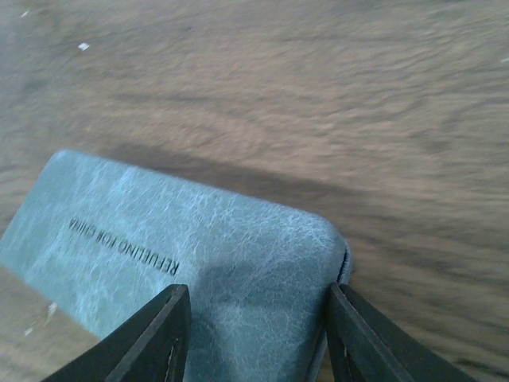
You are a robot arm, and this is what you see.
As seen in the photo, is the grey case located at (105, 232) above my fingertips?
yes
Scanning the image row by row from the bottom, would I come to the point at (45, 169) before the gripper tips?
no
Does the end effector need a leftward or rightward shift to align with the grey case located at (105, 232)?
left
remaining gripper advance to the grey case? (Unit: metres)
0.035
